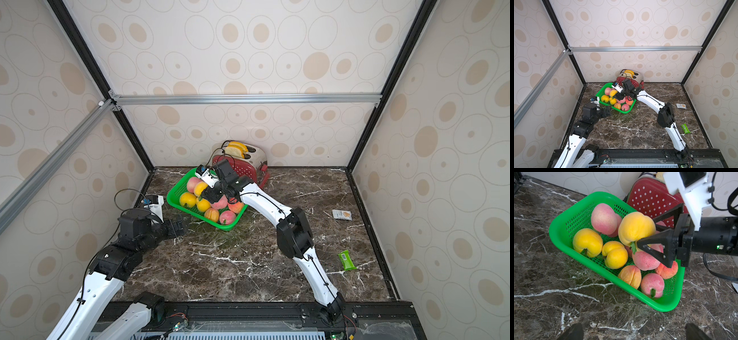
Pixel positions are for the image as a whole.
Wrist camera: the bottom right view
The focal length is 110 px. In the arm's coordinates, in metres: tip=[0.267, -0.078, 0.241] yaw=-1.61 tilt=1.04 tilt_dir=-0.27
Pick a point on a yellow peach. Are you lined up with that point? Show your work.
Yellow peach: pixel (635, 228)
Spot straight below the gripper: (601, 332)
Gap right in the picture ≈ 0.022 m
Gap up in the picture ≈ 0.165 m
Picture right, in the arm's axes = (cos(yaw), sin(yaw)) = (cos(-1.61), sin(-1.61)) = (-0.039, -0.999)
Picture up, in the arm's axes = (-sin(yaw), cos(yaw)) = (0.999, -0.039)
Move = gap right * picture right + gap up * picture up = 0.022 * (-0.039, -0.999) + 0.165 * (0.999, -0.039) = (0.164, -0.028) m
Target = tip + move = (0.267, -0.078) + (0.164, -0.028) = (0.431, -0.106) m
Length of the move = sqrt(0.164^2 + (-0.028)^2) = 0.166 m
Lined up (within 0.02 m)? 0.166 >= 0.02, so no
